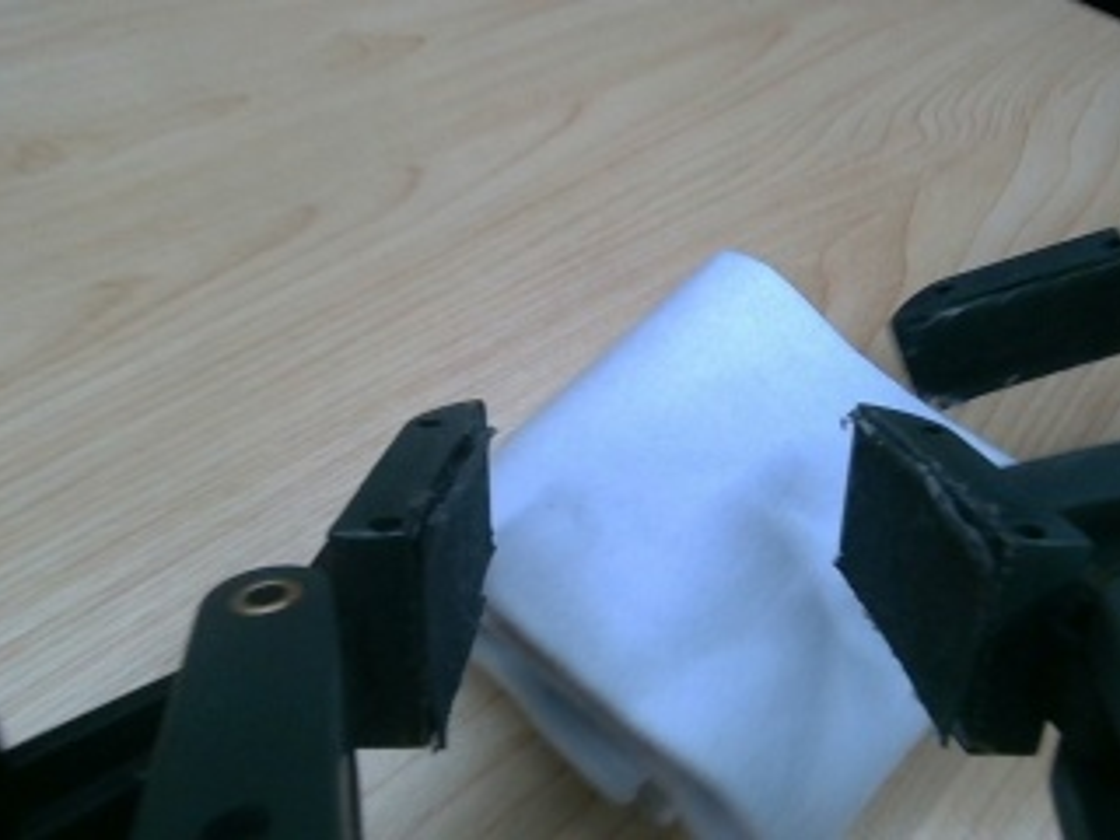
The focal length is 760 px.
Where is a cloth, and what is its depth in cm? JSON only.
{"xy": [684, 652], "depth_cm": 9.4}
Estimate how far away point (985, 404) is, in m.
0.19
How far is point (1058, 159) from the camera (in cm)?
27.1
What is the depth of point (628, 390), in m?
0.12
